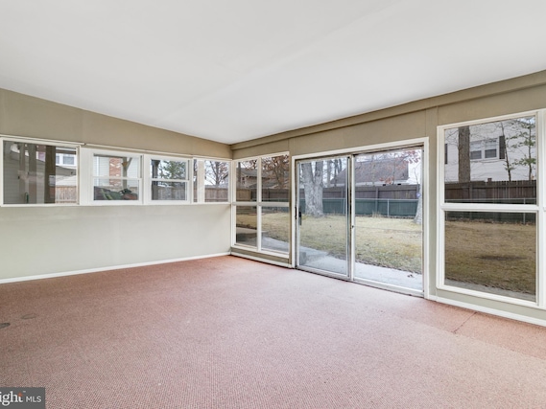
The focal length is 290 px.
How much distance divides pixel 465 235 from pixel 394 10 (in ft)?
8.81

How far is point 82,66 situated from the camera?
3546mm

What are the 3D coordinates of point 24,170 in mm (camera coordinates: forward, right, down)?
(4659, -3837, -520)

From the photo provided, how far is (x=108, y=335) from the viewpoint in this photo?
279cm

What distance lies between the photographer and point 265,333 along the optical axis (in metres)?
2.78

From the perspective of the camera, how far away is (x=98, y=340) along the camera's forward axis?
269 cm

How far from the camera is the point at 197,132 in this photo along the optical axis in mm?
6004

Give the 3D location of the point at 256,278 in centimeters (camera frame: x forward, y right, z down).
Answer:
(477, -26, 121)

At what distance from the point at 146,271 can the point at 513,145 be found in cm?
571

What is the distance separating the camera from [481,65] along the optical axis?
275cm

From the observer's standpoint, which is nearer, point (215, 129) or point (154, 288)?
point (154, 288)

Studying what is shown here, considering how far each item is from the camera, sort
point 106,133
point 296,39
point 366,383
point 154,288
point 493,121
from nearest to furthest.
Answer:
point 366,383 < point 296,39 < point 493,121 < point 154,288 < point 106,133

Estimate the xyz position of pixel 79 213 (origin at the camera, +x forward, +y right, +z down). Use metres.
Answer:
(5.10, -3.30, 0.15)

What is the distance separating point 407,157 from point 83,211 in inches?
210

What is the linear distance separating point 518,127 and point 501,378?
258cm

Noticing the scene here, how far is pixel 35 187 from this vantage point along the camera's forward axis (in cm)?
473

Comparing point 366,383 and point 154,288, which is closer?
point 366,383

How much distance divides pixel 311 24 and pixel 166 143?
4.33 metres

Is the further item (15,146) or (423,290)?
(15,146)

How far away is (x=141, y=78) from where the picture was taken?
372cm

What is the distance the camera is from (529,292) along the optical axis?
118 inches

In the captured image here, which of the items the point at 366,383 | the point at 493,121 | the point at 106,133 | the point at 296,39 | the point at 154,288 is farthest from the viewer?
the point at 106,133

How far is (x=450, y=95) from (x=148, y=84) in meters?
3.83
